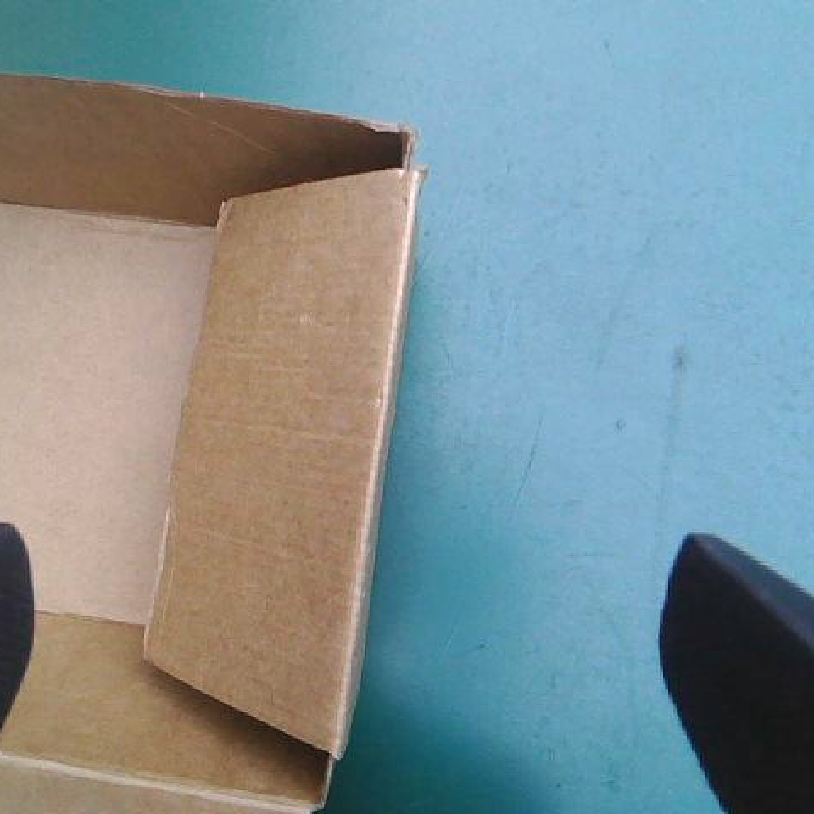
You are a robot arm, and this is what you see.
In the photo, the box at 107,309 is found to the left of the gripper.
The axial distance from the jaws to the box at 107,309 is 0.257 meters.
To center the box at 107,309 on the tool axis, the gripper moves 0.106 meters left and 0.035 meters down.
